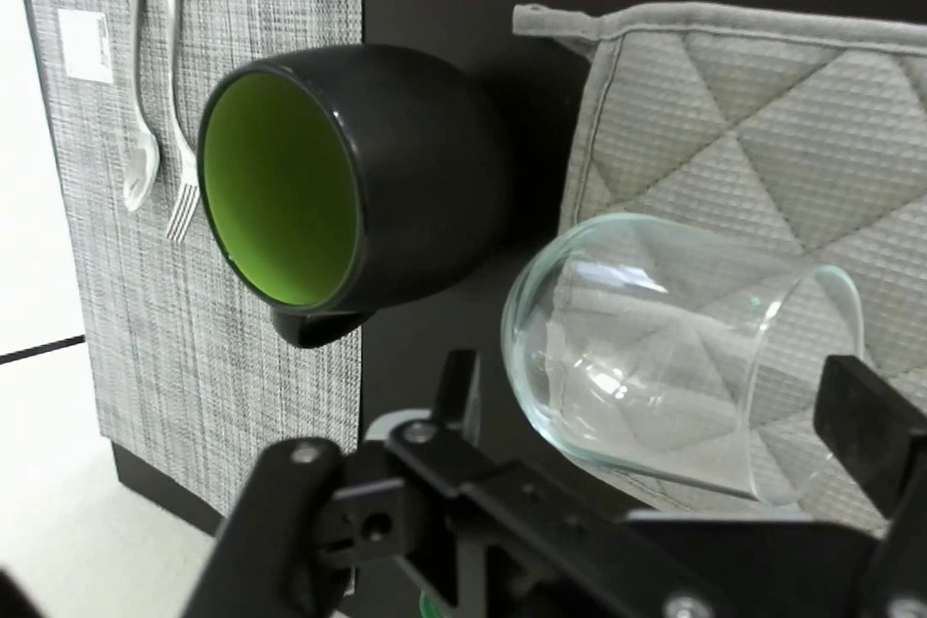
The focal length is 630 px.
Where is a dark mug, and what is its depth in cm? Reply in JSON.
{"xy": [435, 172], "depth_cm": 22.3}
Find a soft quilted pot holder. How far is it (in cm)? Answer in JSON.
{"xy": [899, 172], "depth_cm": 20.8}
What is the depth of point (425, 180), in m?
0.22
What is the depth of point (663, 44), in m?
0.24
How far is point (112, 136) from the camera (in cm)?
45.8
